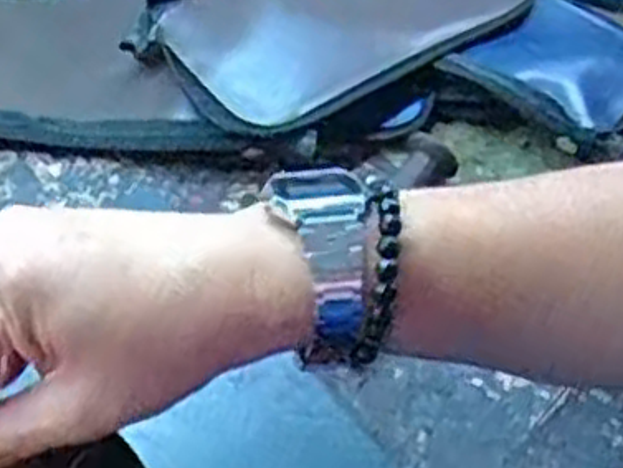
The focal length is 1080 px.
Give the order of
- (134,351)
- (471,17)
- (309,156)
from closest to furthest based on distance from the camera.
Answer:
(134,351) → (309,156) → (471,17)

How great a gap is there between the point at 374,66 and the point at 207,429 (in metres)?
0.235

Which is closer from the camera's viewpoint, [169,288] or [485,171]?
[169,288]

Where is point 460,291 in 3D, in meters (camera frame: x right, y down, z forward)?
(0.048, 0.018, 0.350)

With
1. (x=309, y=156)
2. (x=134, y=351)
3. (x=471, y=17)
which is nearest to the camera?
(x=134, y=351)

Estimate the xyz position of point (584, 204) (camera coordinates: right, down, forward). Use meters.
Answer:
(0.089, -0.010, 0.354)

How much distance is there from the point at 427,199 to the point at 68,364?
0.126 meters

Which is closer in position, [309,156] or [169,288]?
[169,288]

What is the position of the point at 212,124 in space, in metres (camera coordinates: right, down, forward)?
(-0.051, -0.056, 0.545)

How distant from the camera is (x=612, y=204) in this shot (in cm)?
35.2

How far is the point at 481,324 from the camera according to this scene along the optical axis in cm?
35.8

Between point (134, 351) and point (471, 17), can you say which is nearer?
point (134, 351)

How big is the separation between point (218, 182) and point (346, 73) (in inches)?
3.60

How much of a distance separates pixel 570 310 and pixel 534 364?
23 mm

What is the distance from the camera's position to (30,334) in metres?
0.315

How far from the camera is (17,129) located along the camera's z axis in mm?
570

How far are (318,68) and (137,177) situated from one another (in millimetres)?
113

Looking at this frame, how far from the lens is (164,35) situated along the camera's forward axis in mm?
573

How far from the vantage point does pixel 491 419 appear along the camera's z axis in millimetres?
485

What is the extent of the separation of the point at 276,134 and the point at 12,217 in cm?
23.3

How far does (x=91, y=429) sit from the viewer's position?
32.4 cm

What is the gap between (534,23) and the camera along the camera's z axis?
62.6cm

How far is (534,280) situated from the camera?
0.353 meters
